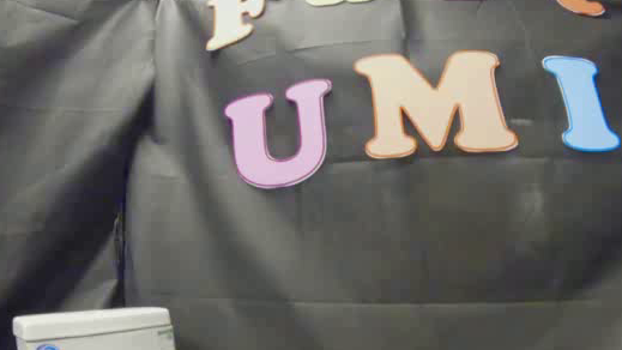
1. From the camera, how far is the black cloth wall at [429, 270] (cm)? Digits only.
77.7
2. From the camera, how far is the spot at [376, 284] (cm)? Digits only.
80.1
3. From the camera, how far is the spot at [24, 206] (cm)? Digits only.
76.2
